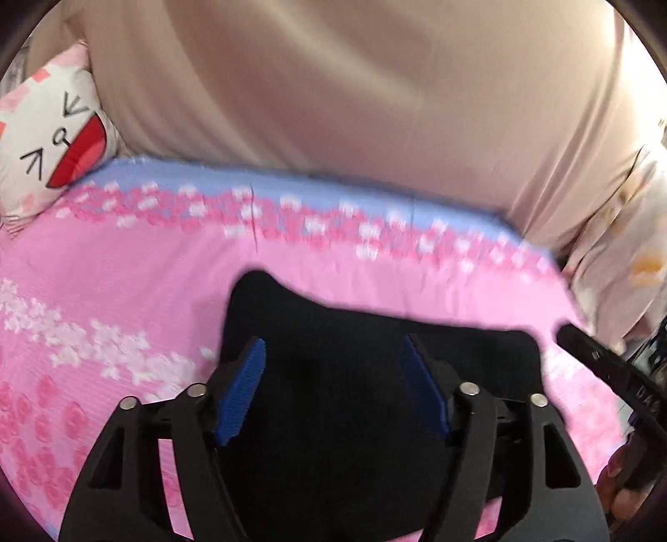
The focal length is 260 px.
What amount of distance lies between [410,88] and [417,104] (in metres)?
0.030

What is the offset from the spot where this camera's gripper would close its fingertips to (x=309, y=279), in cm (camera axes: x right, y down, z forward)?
(-2.9, -2.4, 19.1)

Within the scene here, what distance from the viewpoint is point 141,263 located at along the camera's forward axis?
0.878 feet

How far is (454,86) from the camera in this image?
0.289 m

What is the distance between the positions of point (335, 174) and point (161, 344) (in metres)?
0.426

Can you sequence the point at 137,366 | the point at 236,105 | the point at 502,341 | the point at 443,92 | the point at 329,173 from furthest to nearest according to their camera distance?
the point at 329,173 > the point at 236,105 > the point at 443,92 > the point at 502,341 > the point at 137,366

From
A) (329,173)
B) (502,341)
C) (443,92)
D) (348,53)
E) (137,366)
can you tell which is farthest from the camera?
(329,173)

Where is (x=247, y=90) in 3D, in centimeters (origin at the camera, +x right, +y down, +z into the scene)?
(-13.8, -29.3, 32.5)

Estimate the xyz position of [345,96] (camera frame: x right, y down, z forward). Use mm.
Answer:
(20, -260, 320)

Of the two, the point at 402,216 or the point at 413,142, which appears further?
the point at 402,216

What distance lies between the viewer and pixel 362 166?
452mm

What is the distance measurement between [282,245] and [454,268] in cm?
29.1

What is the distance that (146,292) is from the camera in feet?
0.795

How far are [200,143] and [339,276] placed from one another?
1.276 ft

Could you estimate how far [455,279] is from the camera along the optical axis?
1.288 feet

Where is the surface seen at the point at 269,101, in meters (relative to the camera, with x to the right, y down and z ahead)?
(-0.102, -0.274, 0.340)

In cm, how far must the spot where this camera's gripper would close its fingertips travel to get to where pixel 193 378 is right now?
15.7

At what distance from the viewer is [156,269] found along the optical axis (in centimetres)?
26.9

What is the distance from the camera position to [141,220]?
323mm

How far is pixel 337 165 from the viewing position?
1.512 ft

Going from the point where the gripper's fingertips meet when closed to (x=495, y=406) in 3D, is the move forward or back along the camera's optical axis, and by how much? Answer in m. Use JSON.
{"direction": "back", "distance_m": 0.070}

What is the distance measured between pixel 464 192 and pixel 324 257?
0.356 metres

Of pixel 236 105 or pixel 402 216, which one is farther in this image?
pixel 402 216

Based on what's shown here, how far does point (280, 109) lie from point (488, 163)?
0.394 metres

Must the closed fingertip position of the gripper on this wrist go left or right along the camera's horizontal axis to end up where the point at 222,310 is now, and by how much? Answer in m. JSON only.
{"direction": "left", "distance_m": 0.119}

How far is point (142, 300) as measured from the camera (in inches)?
9.21

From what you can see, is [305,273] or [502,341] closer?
[502,341]
